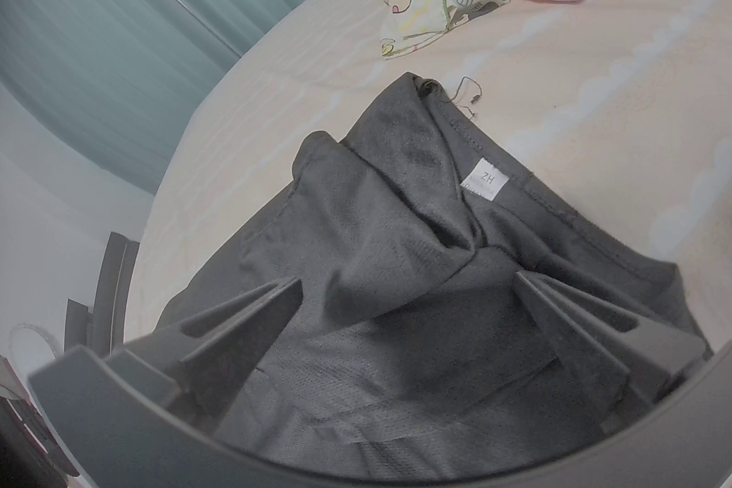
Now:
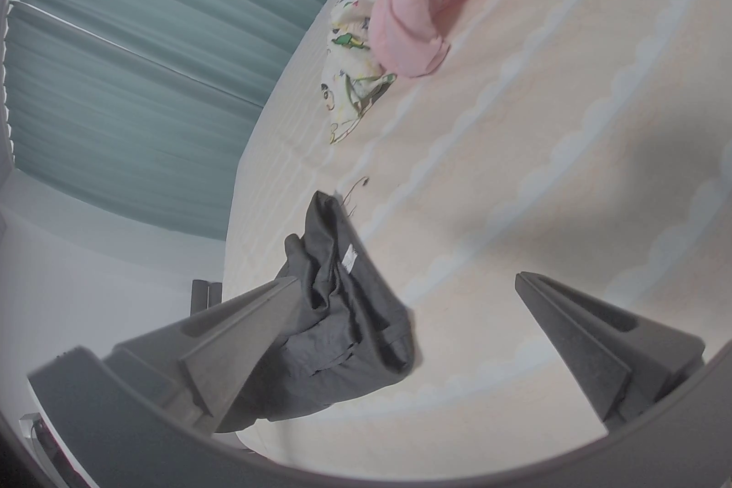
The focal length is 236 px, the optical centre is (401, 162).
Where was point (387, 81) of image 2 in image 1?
[498, 1]
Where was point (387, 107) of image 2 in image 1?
[502, 24]
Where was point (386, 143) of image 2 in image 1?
[513, 56]
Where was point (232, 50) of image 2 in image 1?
out of view
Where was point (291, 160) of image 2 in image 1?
[286, 90]
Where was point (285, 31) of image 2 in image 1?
out of view
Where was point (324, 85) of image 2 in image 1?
out of view
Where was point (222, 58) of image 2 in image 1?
out of view
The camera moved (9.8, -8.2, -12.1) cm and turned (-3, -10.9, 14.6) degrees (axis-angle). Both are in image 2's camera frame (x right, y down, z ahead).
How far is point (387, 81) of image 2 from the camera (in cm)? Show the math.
Same point in image 1: (498, 1)
Lens distortion: too large to triangulate
Depth by eye ≈ 28.0 cm
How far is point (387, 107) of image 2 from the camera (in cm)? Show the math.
Same point in image 1: (502, 24)
Lens distortion: too large to triangulate
Depth by eye ≈ 26.9 cm
